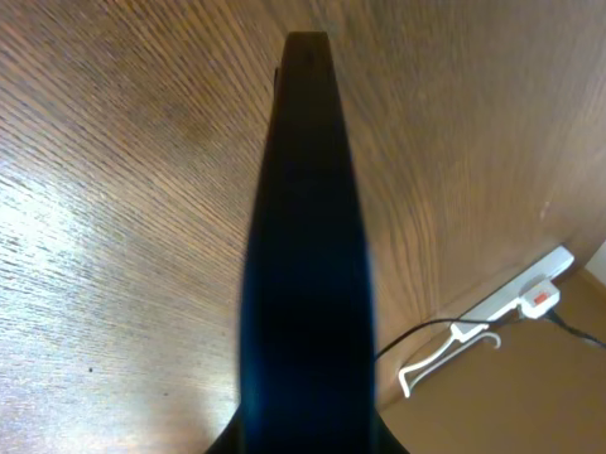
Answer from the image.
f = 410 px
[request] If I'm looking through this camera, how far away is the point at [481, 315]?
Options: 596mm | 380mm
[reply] 596mm
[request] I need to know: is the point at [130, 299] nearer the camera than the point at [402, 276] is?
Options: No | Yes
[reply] Yes
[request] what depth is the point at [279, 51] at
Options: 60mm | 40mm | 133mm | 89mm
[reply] 133mm
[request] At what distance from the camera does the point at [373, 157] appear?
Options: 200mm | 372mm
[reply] 200mm
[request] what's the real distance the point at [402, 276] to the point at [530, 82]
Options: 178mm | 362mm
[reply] 178mm
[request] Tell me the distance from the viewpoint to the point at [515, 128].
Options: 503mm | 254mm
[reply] 254mm
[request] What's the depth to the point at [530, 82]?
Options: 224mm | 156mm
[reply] 224mm
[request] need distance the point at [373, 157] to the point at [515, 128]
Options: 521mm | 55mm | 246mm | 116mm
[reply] 116mm
